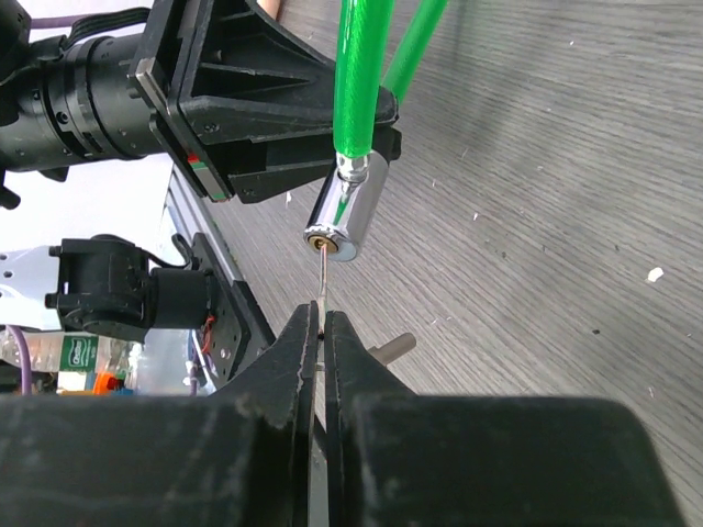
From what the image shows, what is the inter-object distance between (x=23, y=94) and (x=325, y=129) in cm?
14.4

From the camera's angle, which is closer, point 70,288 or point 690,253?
point 690,253

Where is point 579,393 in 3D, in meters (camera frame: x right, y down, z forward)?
(0.083, 0.047, 0.176)

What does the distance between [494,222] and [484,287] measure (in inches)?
1.15

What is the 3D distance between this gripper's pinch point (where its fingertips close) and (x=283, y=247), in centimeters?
24.1

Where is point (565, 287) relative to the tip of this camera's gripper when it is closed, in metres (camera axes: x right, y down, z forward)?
(0.091, -0.008, 0.035)

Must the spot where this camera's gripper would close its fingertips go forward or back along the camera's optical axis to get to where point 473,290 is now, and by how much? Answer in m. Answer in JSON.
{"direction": "forward", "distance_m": 0.071}

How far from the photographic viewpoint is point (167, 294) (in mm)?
451

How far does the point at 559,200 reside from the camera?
0.619 feet

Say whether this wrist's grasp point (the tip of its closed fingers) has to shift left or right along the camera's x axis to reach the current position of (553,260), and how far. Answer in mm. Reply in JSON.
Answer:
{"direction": "right", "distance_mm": 88}

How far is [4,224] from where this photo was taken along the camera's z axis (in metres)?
0.643

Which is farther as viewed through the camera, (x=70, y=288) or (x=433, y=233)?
(x=70, y=288)

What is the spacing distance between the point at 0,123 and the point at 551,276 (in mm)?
253

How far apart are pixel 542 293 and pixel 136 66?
179 mm

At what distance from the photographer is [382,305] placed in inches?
10.77

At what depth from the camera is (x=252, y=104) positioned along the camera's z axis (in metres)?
0.179

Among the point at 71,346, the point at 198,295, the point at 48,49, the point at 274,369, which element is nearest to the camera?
the point at 274,369

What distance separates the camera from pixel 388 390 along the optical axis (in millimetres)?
84

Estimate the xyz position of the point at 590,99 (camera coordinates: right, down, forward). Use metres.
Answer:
(0.090, -0.062, 0.182)

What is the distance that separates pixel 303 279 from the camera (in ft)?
1.160

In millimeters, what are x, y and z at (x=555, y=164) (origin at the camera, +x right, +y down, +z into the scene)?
(81, -40, 192)

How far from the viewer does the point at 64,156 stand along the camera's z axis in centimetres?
22.8

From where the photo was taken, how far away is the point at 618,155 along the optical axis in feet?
0.562

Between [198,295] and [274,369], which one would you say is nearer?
[274,369]

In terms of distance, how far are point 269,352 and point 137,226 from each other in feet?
2.365

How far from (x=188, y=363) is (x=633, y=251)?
50.0 centimetres

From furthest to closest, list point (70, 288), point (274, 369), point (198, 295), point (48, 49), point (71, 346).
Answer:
point (71, 346) → point (198, 295) → point (70, 288) → point (48, 49) → point (274, 369)
